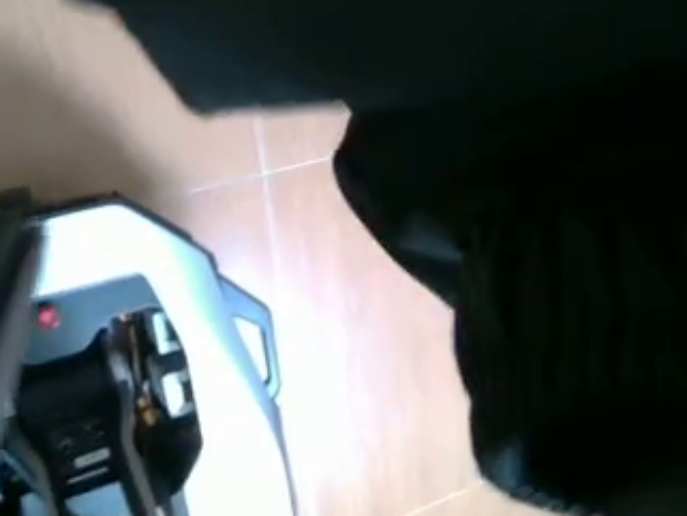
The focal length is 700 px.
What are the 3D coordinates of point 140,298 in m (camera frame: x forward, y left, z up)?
(0.856, 0.256, -0.051)

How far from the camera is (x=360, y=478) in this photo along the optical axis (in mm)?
1456

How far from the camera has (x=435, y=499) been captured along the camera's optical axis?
1.58 m

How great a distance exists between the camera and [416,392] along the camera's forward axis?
148.3 cm

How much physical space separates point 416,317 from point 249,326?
546mm

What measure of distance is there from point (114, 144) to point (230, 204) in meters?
0.22

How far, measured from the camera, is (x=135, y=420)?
0.94m

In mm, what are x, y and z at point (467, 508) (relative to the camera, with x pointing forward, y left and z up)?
(1642, -271, -564)

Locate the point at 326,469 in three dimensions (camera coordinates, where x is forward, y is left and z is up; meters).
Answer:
(1.405, 0.038, -0.420)

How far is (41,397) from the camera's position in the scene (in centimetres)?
83.1

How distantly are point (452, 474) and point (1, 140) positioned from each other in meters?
1.16

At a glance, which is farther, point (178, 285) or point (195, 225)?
point (195, 225)

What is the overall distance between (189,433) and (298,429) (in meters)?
0.42

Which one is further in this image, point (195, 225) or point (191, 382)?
point (195, 225)

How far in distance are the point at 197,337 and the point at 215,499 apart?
0.834 feet

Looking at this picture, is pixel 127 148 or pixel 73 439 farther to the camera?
pixel 127 148

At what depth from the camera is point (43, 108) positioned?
981 millimetres

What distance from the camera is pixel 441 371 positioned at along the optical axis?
1.51 metres

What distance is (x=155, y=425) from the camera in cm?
95.8

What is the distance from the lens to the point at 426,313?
1.45 m

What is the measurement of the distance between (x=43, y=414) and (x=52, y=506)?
0.367ft
